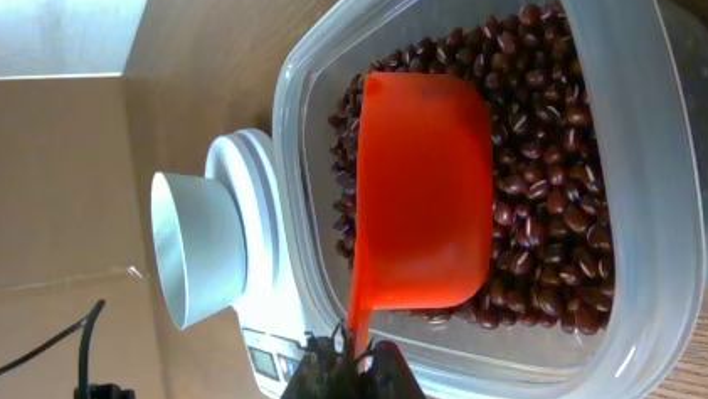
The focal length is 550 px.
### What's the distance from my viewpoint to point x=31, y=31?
88 centimeters

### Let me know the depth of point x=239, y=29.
48 centimeters

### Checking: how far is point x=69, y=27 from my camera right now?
89 centimeters

